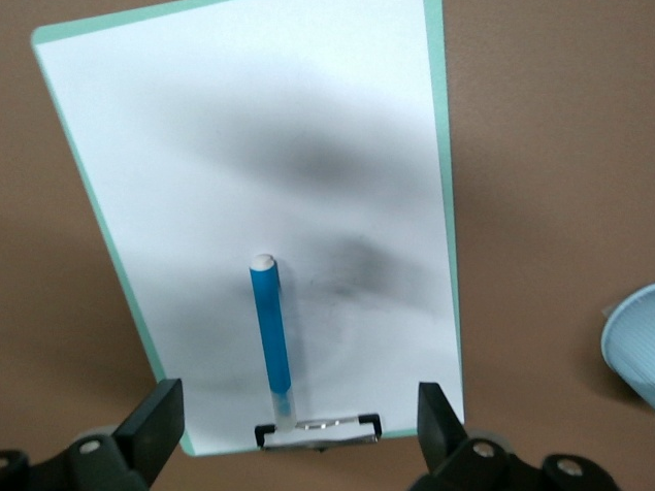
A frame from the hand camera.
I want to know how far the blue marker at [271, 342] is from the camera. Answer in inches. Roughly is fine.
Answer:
10in
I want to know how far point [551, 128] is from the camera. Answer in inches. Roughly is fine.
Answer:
9in
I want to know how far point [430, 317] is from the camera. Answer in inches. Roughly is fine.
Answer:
11in
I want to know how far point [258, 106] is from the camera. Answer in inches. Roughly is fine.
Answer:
9in
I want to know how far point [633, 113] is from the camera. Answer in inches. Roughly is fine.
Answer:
9in
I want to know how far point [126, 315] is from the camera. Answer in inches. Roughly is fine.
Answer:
11in
